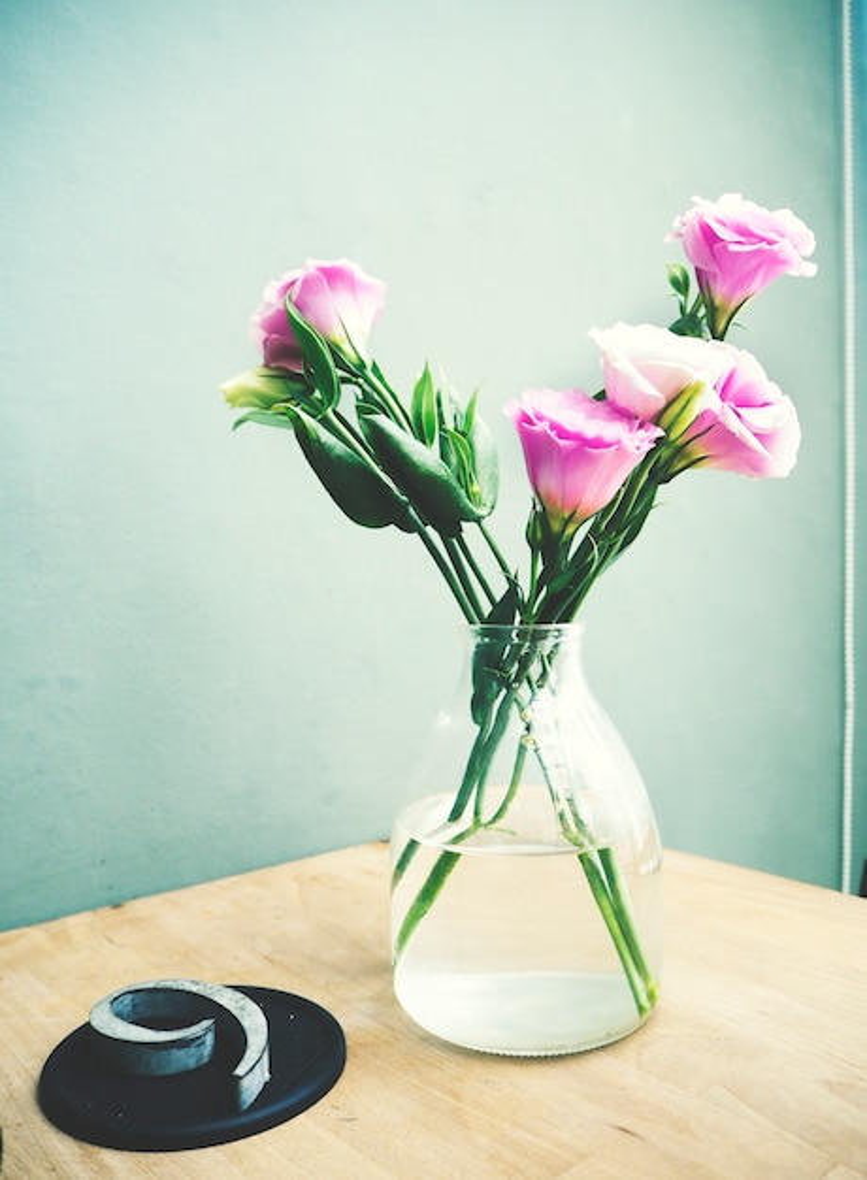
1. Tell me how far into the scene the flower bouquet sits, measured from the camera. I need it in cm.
66.6cm
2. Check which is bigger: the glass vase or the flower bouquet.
the flower bouquet
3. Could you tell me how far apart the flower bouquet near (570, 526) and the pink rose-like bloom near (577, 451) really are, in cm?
4.5cm
